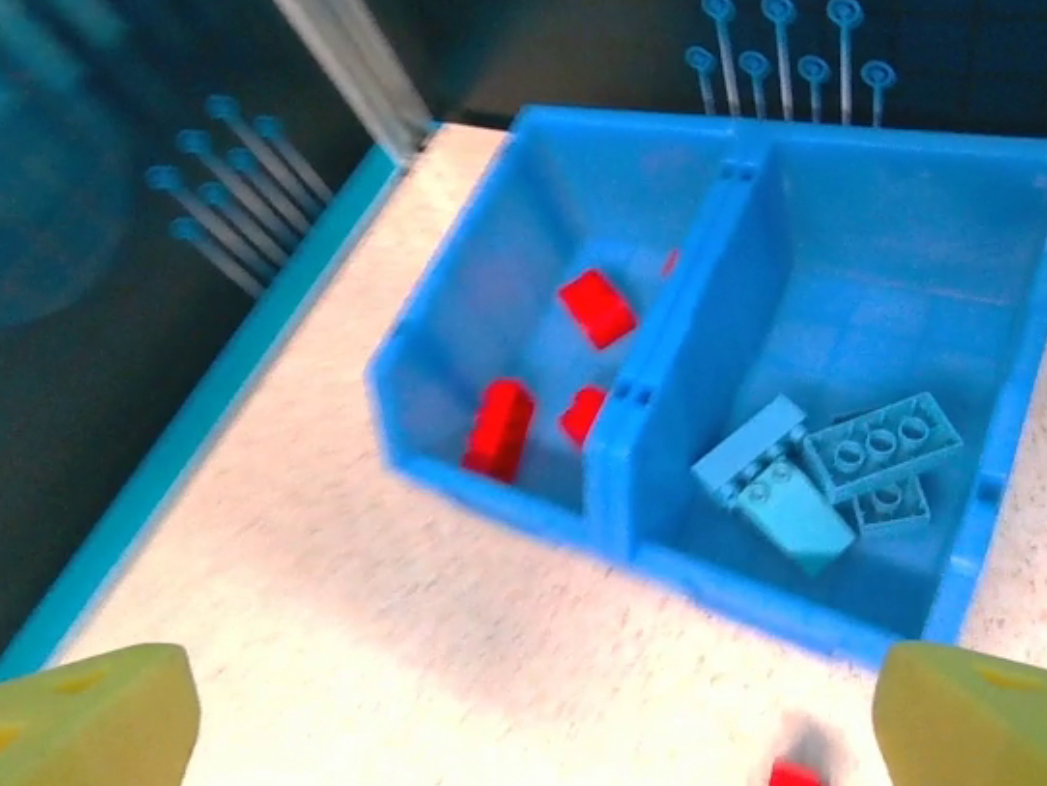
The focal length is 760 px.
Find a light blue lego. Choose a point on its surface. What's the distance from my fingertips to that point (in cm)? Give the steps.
Where the fingertips would meet: pixel (533, 680), depth ≈ 9.3 cm
Light blue lego: pixel (895, 441), depth ≈ 35.9 cm
Ahead = object depth - fingertip depth = 35.9 - 9.3 = 26.6 cm
Right of the fingertips ≈ 17.7 cm
Down from the fingertips ≈ -1.5 cm
Straight-line distance = √(ahead² + right² + down²) = √(26.6² + 17.7² + (-1.5)²) = 32.0 cm
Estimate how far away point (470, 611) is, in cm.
45.3
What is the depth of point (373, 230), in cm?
65.3
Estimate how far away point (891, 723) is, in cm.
9.0
